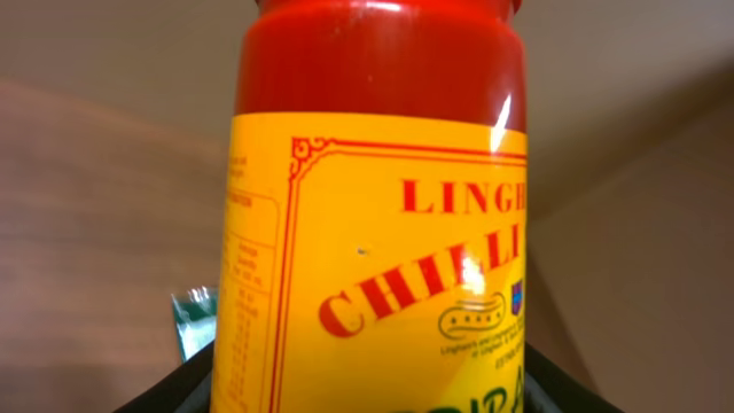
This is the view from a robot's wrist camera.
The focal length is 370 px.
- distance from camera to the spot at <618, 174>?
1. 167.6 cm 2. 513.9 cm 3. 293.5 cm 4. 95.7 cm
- 4. 95.7 cm
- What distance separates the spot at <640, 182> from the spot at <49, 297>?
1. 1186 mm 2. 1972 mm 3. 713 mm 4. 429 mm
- 1. 1186 mm
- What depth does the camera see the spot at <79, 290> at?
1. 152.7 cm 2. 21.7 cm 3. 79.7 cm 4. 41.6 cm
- 4. 41.6 cm
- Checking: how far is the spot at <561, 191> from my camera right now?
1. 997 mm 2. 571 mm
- 1. 997 mm
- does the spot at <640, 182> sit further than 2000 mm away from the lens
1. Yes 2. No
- 2. No
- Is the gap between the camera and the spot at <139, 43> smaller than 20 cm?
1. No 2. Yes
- 1. No
